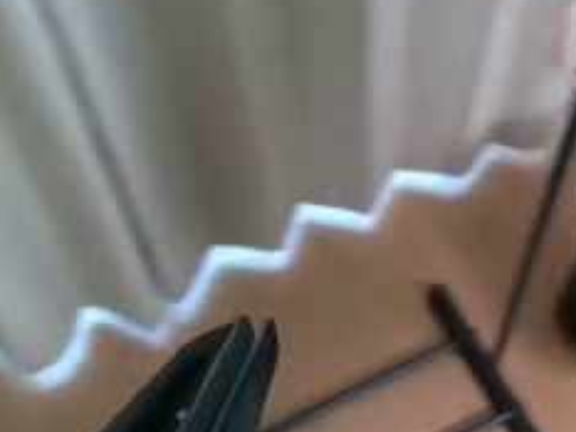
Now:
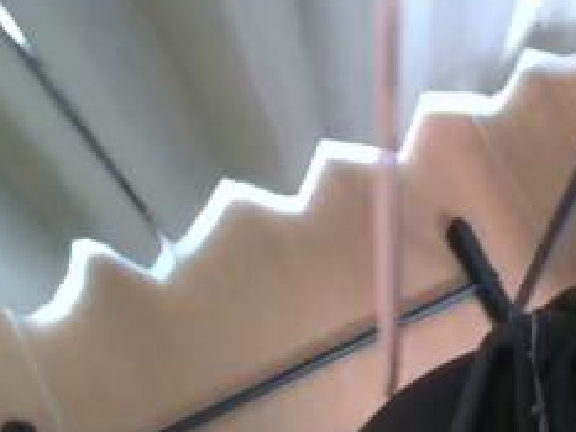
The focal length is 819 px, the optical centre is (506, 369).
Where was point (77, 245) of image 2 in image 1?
[83, 313]
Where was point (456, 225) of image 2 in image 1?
[433, 290]
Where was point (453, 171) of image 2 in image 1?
[427, 245]
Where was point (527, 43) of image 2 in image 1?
[490, 137]
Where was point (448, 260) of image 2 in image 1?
[427, 323]
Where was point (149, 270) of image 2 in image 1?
[148, 333]
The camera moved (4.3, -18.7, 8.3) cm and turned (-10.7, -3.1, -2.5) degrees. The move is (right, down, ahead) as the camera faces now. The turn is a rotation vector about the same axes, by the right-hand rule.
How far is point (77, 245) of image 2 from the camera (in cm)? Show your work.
Match in image 1: (83, 313)
Lens distortion: small
Without the rotation = (83, 313) rotated by (10.7, 3.1, 2.5) degrees = (131, 141)
Parallax in y = 141 − 245 = -104 px
Pixels from centre = 141 − 369 = -228 px
Depth = (focal length × move down − pixels from centre × move ahead) / parallax = (819 × (-18.7) − (-228) × 8.3) / (-104) = (-15315.3 − (-1892.4)) / (-104) = -13422.9 / (-104) = 129.1 cm
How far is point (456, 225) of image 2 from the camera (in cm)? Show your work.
Match in image 1: (433, 290)
Lens distortion: small
Without the rotation = (433, 290) rotated by (10.7, 3.1, 2.5) degrees = (483, 129)
Parallax in y = 129 − 225 = -96 px
Pixels from centre = 129 − 369 = -240 px
Depth = (focal length × move down − pixels from centre × move ahead) / parallax = (819 × (-18.7) − (-240) × 8.3) / (-96) = (-15315.3 − (-1992)) / (-96) = -13323.3 / (-96) = 138.8 cm
